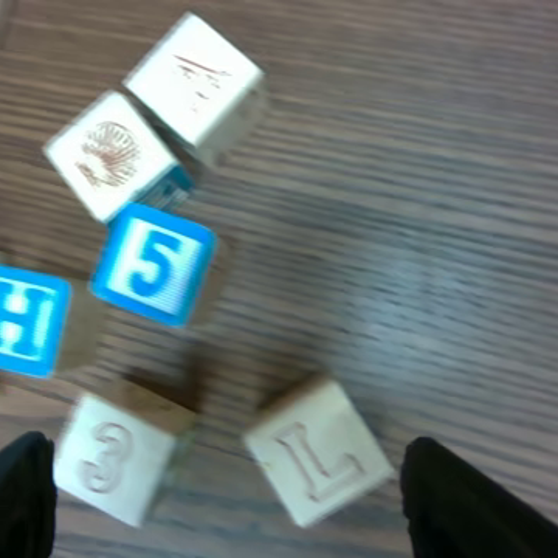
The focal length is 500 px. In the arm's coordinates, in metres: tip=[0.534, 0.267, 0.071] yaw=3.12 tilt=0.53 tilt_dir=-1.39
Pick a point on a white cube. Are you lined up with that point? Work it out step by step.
White cube: at (312, 444)
Going straight down, the gripper lands at: (259, 415)
Error right in the image ≈ 0.015 m
Error up in the image ≈ -0.007 m
Image right, in the arm's axes = (cos(yaw), sin(yaw)) = (cos(3.12), sin(3.12)) = (-1.000, 0.022)
Image up, in the arm's axes = (-sin(yaw), cos(yaw)) = (-0.022, -1.000)
Move = error right × image right + error up × image up = 0.015 × (-1.000, 0.022) + (-0.007) × (-0.022, -1.000) = (-0.015, 0.007) m
Goal = tip + move = (0.534, 0.267) + (-0.015, 0.007) = (0.519, 0.274) m
Distance to move = √((-0.015)² + 0.007²) = 0.017 m
Lined up (within 0.02 m)? 0.017 < 0.02, so yes
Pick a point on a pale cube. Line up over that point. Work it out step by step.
Pale cube: at (199, 82)
Going straight down, the gripper lands at: (259, 415)
Error right in the image ≈ -0.018 m
Error up in the image ≈ 0.097 m
Image right, in the arm's axes = (cos(yaw), sin(yaw)) = (cos(3.12), sin(3.12)) = (-1.000, 0.022)
Image up, in the arm's axes = (-sin(yaw), cos(yaw)) = (-0.022, -1.000)
Move = error right × image right + error up × image up = -0.018 × (-1.000, 0.022) + 0.097 × (-0.022, -1.000) = (0.016, -0.097) m
Goal = tip + move = (0.534, 0.267) + (0.016, -0.097) = (0.550, 0.170) m
Distance to move = √(0.016² + (-0.097)²) = 0.098 m
Lined up to begin with (within 0.02 m)? 0.098 ≥ 0.02, so no
